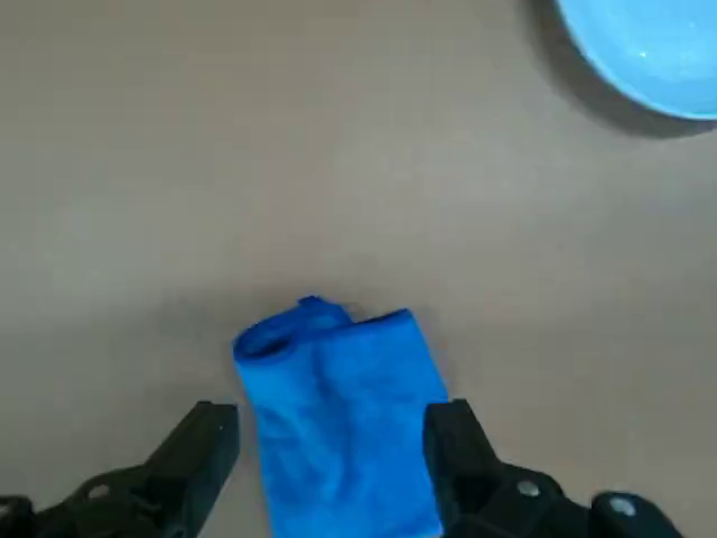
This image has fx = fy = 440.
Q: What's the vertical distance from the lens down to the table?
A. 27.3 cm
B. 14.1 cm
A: A. 27.3 cm
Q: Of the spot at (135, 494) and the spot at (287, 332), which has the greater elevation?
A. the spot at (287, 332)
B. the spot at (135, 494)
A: B. the spot at (135, 494)
